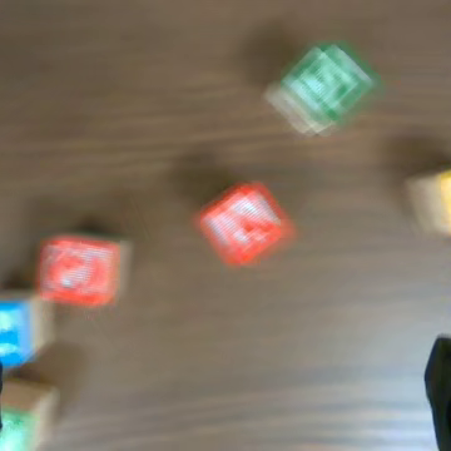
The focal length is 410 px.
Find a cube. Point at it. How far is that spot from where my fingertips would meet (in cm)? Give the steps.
Where the fingertips would meet: pixel (196, 370), depth: about 9.5 cm
Cube: pixel (316, 95), depth: about 19.3 cm
Forward = object depth - fingertip depth = 19.3 - 9.5 = 9.8 cm
Right of the fingertips: about 5.6 cm
Down from the fingertips: about -9.6 cm
Straight-line distance = sqrt(forward^2 + right^2 + down^2) = sqrt(9.8^2 + 5.6^2 + (-9.6)^2) = 14.8 cm
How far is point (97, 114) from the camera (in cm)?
22.5
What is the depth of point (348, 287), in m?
0.228
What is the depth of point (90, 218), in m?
0.228
